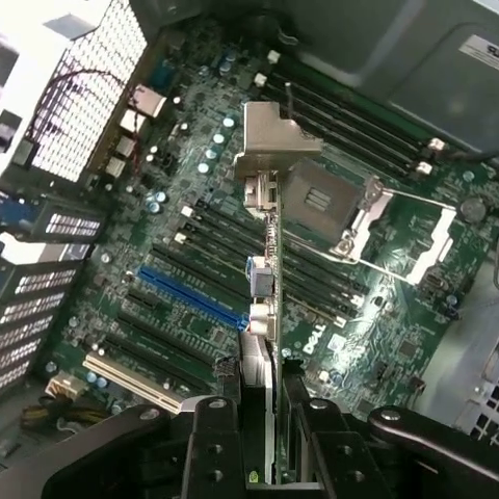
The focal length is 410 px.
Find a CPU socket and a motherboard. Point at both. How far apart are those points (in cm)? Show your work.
CPU socket: at (332, 208), depth ≈ 32.8 cm
Motherboard: at (403, 343), depth ≈ 33.1 cm
Gap across the image ≈ 12.4 cm
Depth gap = 33.1 − 32.8 = 0.3 cm
Total distance = √(gap across the image² + depth gap²) = √(12.4² + 0.3²) = 12.4 cm
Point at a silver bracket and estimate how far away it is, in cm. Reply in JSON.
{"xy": [272, 140], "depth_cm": 12.5}
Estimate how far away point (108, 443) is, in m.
0.087
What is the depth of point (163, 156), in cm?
33.0
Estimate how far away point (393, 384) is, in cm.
33.2
